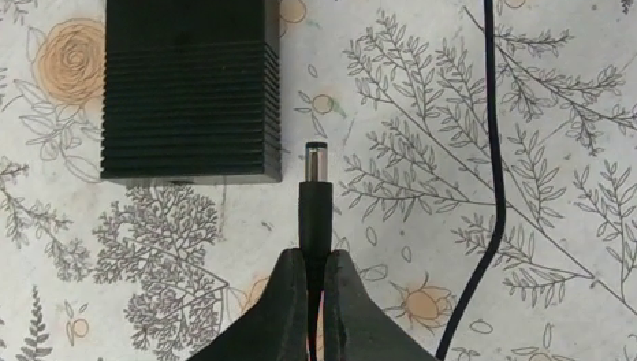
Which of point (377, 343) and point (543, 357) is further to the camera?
point (543, 357)

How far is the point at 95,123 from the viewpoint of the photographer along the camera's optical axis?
258 millimetres

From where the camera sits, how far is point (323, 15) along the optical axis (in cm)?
24.8

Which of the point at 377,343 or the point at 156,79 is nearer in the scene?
the point at 377,343

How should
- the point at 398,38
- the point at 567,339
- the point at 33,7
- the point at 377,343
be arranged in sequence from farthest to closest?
1. the point at 33,7
2. the point at 398,38
3. the point at 567,339
4. the point at 377,343

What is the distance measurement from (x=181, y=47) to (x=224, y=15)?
0.02 m

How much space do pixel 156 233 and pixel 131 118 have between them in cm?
5.1

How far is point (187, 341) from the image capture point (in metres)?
0.24

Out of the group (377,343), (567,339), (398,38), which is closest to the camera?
(377,343)

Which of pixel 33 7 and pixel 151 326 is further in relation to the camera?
pixel 33 7

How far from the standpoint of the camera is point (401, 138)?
23.8 centimetres

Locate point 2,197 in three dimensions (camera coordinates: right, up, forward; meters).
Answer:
(-0.141, -0.008, 0.262)

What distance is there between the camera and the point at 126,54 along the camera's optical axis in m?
0.23

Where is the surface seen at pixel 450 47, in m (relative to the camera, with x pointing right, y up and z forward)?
(0.053, 0.054, 0.238)

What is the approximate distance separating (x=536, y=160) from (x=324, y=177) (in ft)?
0.39

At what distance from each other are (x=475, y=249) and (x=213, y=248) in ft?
0.35

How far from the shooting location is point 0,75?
0.878 feet

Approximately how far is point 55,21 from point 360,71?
0.460 ft

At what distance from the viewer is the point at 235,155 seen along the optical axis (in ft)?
0.72

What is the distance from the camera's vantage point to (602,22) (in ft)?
0.76

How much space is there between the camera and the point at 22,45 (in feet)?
0.88

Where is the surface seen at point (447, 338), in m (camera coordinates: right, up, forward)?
(0.050, -0.061, 0.228)

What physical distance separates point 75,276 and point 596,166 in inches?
8.58
